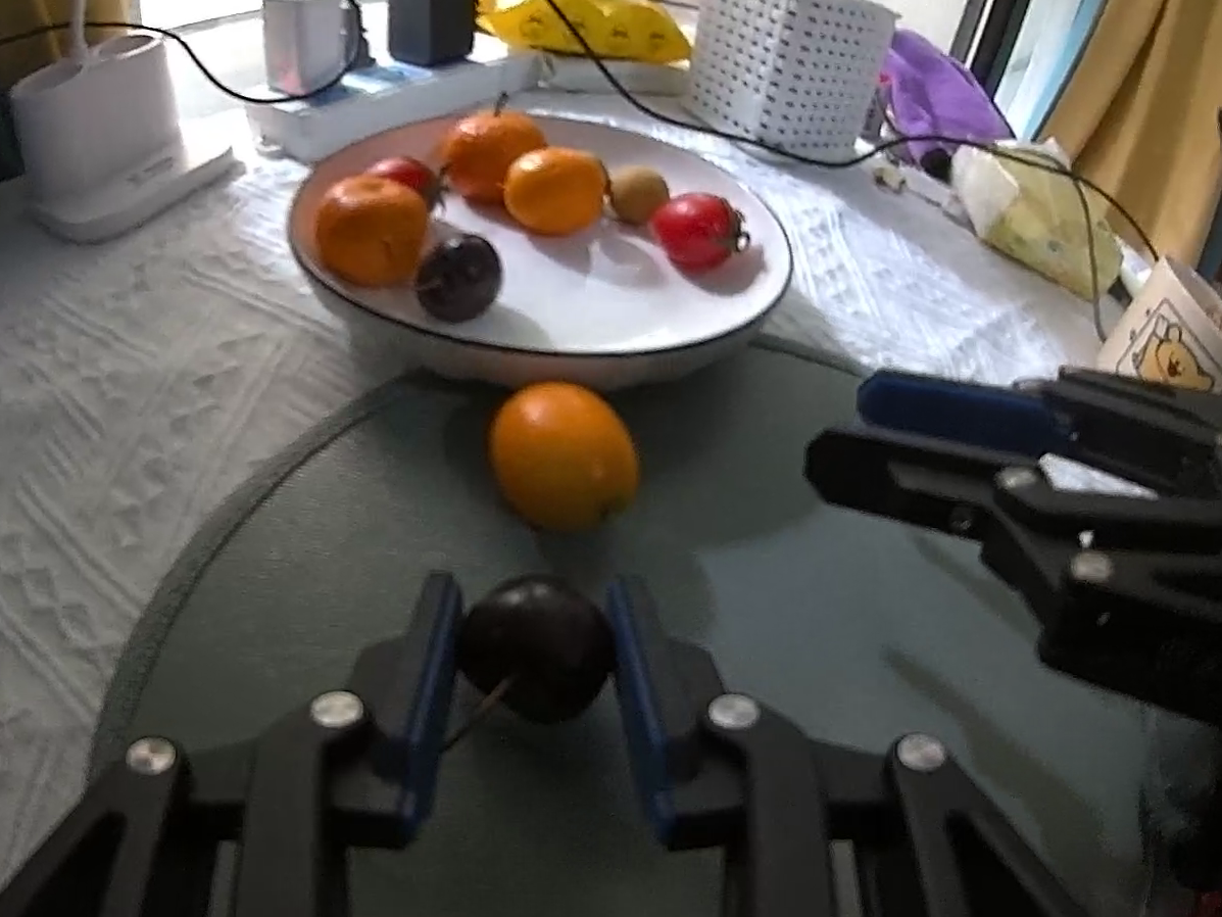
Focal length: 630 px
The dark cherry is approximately 28 mm in width.
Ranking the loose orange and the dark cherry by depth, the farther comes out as the loose orange.
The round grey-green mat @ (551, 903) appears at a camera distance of 97 mm.
